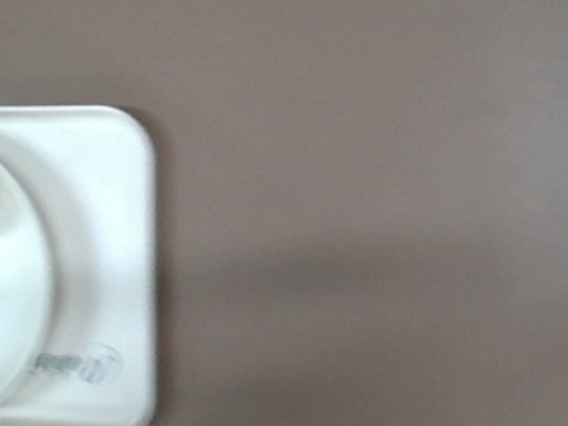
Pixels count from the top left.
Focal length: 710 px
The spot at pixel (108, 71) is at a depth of 483 millimetres.
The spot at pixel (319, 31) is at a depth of 445 millimetres.
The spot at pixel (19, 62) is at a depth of 500 millimetres.
